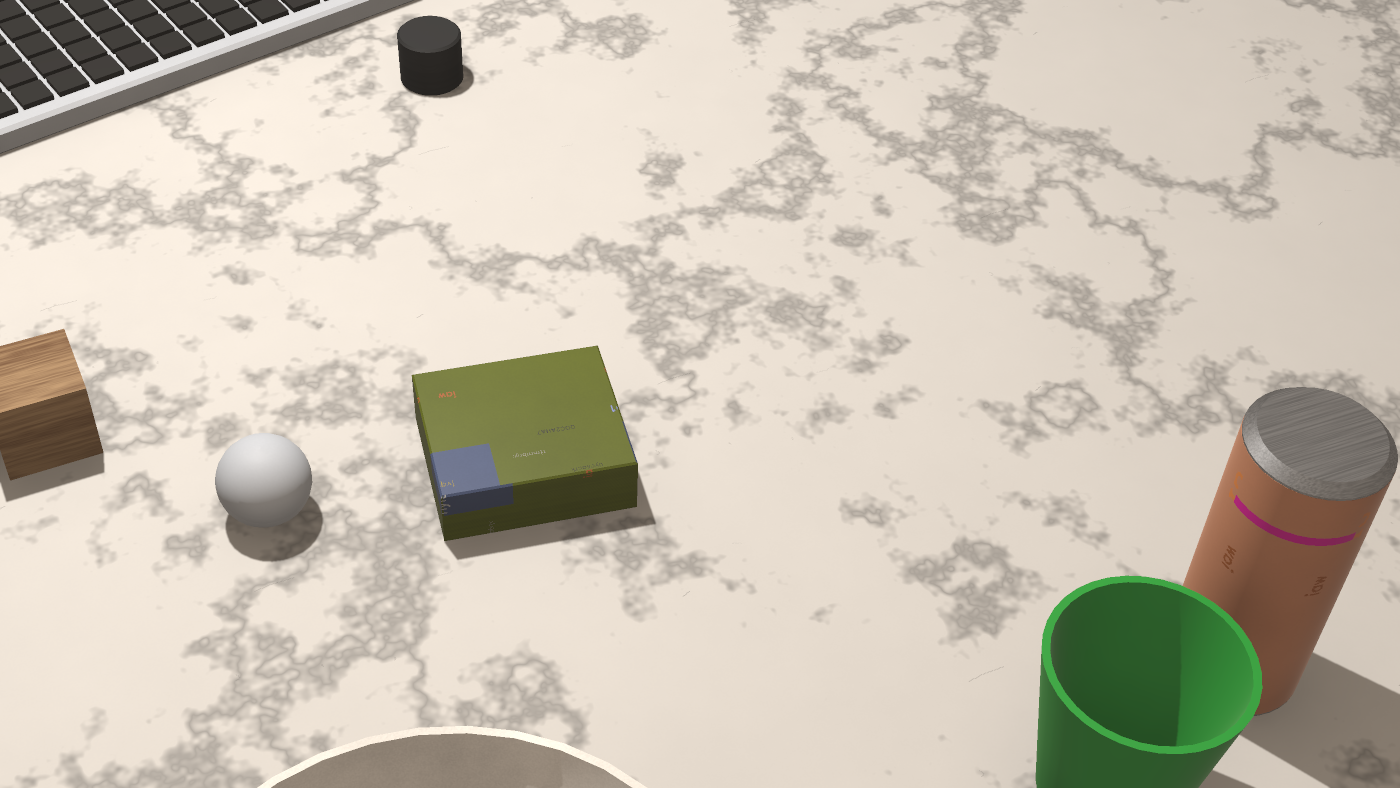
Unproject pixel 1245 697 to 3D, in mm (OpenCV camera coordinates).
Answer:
(187, 104, 635)

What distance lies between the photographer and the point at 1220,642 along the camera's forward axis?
0.65m

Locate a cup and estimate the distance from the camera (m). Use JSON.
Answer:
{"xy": [1140, 686], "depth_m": 0.688}

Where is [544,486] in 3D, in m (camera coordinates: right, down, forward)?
(-0.063, 0.038, 0.752)

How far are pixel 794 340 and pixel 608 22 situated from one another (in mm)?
268

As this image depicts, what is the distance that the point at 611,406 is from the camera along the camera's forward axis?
77.9cm

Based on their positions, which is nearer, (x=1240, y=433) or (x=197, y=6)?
(x=1240, y=433)

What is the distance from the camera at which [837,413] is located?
0.82 m

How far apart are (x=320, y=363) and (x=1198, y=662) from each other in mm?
401

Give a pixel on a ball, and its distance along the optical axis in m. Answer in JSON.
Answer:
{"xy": [263, 480], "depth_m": 0.735}

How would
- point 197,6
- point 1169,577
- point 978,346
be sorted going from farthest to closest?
1. point 197,6
2. point 978,346
3. point 1169,577

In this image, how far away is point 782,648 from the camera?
72.9 centimetres

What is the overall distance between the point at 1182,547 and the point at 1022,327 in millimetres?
141

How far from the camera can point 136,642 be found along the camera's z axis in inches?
28.27

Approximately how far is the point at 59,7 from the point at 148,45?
5.9 cm

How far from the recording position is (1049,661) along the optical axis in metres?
0.63

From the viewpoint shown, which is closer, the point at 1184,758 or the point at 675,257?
the point at 1184,758

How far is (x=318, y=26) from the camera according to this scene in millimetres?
1000

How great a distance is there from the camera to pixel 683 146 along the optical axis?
0.95 meters
